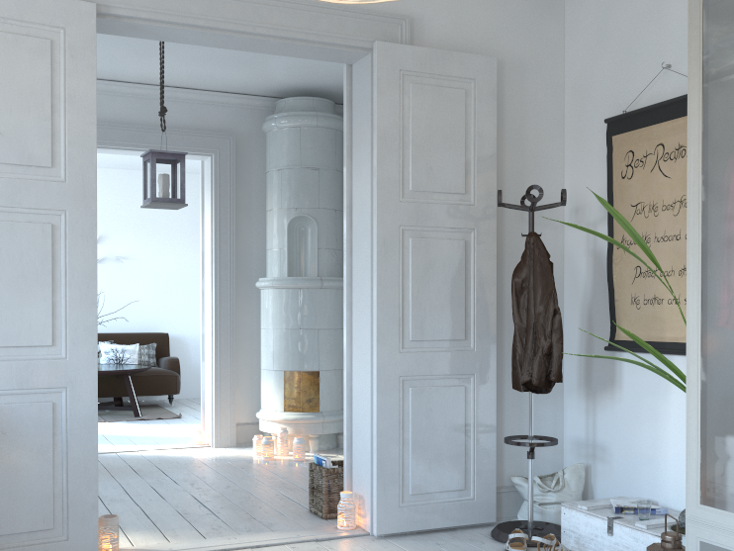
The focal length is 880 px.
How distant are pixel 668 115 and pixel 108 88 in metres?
4.28

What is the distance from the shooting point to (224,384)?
692cm

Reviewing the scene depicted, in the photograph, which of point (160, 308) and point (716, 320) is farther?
point (160, 308)

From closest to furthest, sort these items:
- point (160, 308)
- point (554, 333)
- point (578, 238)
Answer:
point (554, 333) < point (578, 238) < point (160, 308)

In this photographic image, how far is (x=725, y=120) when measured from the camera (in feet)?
18.1

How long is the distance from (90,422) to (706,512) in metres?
2.36

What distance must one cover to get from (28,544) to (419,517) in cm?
178

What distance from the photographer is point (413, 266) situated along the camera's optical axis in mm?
4217

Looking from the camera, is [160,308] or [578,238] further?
[160,308]

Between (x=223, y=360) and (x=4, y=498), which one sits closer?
(x=4, y=498)

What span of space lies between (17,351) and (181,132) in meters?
3.72

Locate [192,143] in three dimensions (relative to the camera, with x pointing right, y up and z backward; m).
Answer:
(-1.37, 1.03, -6.90)

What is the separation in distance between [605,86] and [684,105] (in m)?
0.60

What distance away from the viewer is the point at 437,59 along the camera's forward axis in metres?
4.31

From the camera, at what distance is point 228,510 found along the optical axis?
4.66 metres

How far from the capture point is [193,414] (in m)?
9.11

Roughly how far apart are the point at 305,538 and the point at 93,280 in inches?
60.8

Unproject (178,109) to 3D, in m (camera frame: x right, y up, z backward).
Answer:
(-1.48, 1.30, -6.93)

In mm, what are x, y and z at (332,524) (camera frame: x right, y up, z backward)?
(-172, -1260, -4370)

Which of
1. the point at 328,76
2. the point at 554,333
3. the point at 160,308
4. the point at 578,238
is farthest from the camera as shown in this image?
the point at 160,308

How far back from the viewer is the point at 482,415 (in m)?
4.34

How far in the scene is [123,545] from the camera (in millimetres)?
3961

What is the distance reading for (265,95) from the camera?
710 centimetres
